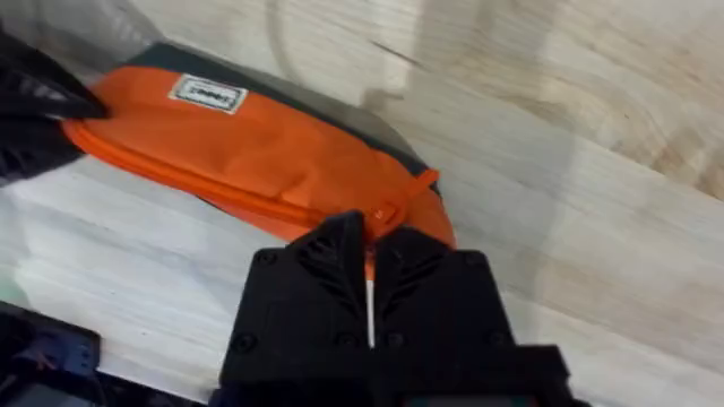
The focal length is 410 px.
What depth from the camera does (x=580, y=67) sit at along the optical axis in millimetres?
240

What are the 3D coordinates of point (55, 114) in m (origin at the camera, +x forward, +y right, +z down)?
(0.199, -0.149, -0.040)

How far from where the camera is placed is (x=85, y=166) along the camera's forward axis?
0.312 metres

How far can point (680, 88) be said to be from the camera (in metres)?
0.240

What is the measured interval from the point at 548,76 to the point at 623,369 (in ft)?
0.956

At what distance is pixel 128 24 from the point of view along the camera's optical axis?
253 millimetres

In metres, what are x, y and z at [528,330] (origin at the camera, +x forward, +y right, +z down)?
(0.360, 0.141, 0.116)

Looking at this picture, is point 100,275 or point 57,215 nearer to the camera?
point 57,215

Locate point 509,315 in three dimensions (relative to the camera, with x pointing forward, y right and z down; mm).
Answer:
(353, 122, 101)

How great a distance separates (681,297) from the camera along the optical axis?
323 mm

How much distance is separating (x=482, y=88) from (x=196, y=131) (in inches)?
6.55

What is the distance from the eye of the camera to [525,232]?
0.305 meters

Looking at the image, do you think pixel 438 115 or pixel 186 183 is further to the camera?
pixel 438 115

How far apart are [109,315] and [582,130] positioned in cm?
44.4

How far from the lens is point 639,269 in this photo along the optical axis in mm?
313

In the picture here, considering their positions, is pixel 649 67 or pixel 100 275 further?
pixel 100 275

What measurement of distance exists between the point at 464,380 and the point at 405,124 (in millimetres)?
195

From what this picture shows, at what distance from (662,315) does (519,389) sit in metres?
0.321

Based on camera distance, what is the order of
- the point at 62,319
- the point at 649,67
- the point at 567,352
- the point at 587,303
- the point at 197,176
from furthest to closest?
the point at 62,319 > the point at 567,352 > the point at 587,303 > the point at 649,67 > the point at 197,176

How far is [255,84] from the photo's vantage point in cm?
26.3

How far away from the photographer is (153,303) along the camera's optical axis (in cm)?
39.0

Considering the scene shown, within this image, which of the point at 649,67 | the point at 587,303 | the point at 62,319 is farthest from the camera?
the point at 62,319

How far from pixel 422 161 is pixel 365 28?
0.093 meters
